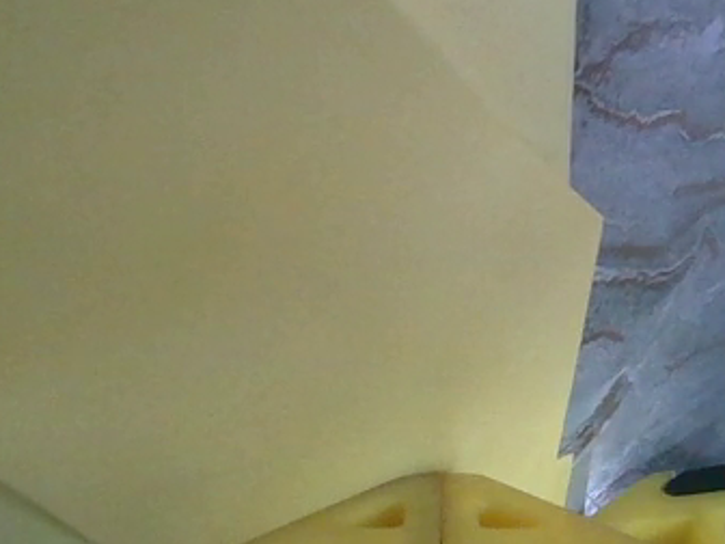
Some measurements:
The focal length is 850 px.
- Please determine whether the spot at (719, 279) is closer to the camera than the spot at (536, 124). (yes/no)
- no
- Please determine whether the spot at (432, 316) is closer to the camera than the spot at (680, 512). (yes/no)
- yes
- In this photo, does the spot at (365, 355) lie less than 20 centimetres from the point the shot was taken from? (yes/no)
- yes
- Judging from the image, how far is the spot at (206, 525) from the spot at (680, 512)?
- 7.6 centimetres
